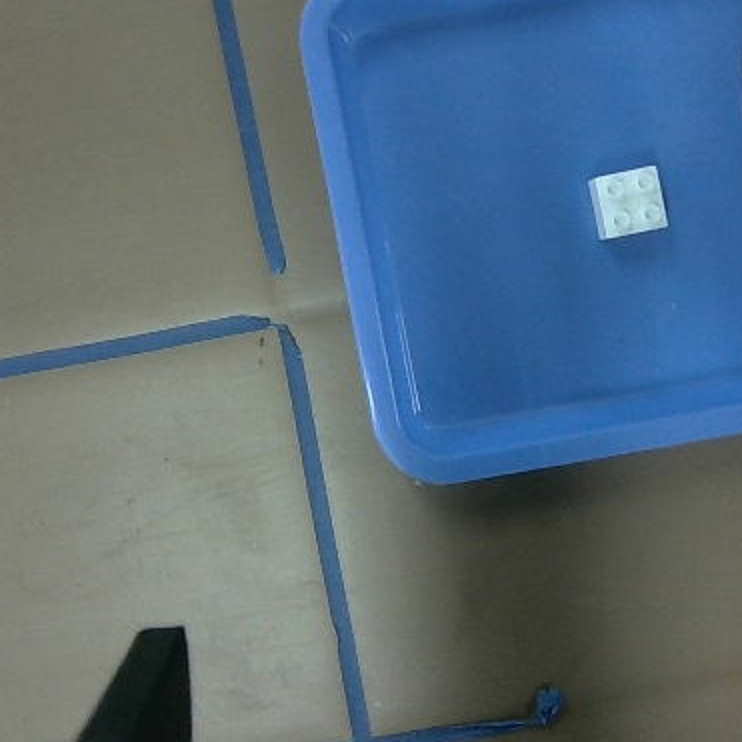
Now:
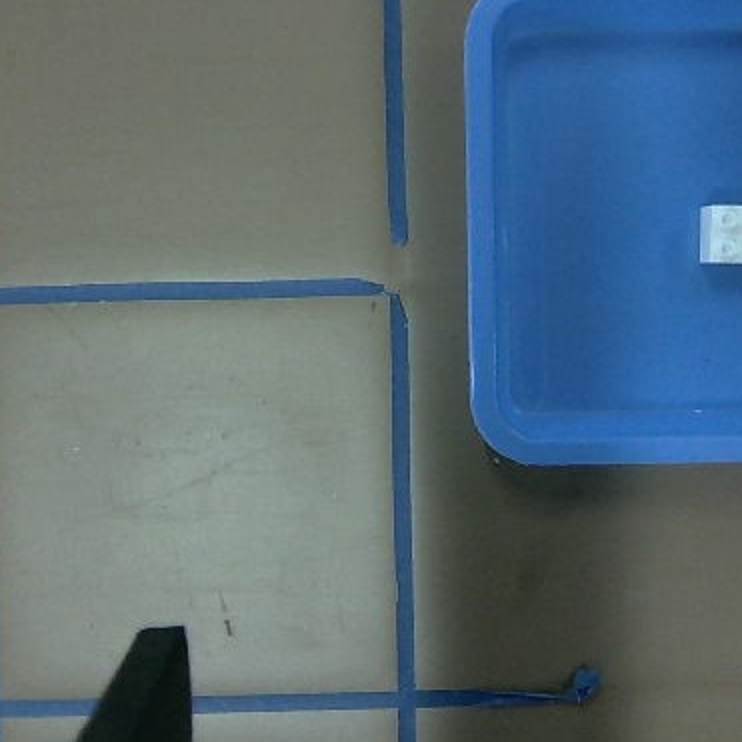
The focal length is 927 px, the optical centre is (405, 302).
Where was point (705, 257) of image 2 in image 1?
[602, 233]
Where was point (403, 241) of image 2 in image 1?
[280, 268]
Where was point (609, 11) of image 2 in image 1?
out of view
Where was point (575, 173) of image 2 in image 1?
[446, 166]
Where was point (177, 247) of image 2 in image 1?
[45, 313]
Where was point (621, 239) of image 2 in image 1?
[507, 227]
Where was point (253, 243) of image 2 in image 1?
[123, 296]
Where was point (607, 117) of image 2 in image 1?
[470, 101]
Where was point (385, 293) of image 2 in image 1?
[271, 325]
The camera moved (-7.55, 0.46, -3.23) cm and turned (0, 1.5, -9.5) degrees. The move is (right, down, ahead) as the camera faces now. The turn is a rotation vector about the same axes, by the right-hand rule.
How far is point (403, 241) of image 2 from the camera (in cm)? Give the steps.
In image 1: (280, 268)
Lens distortion: small
Without the rotation = (280, 268) rotated by (0, -1.5, 9.5) degrees = (263, 246)
Shift in x = 263 - 403 = -140 px
Pixels from centre = 263 - 405 = -142 px
Depth = (focal length × move right - pixels from centre × move ahead) / shift = (927 × (-7.55) - (-142) × (-3.23)) / (-140) = (-6998.85 - 458.66) / (-140) = -7457.51 / (-140) = 53.3 cm
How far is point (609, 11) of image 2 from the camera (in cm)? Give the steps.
In image 1: out of view, so can't triangulate
Estimated depth ≈ 51.1 cm
